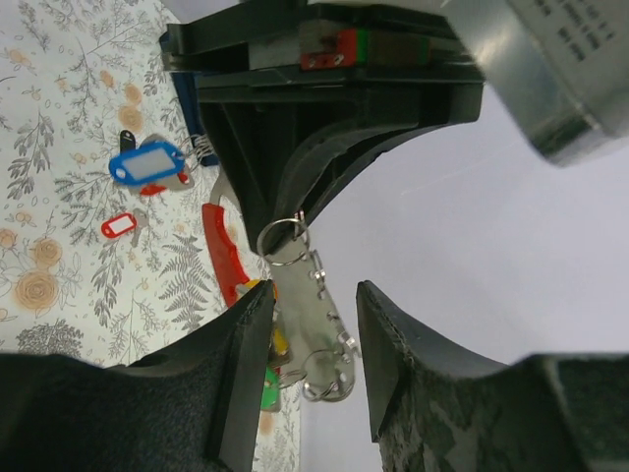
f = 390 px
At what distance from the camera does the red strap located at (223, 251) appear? The camera is 23.1 cm from the red strap located at (223, 251).
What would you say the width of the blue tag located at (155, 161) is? Around 4.8 cm, I'd say.
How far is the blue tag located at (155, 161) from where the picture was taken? About 53.8 cm from the camera.
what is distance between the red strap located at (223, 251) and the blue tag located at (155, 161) Straight line: 37.0 cm.
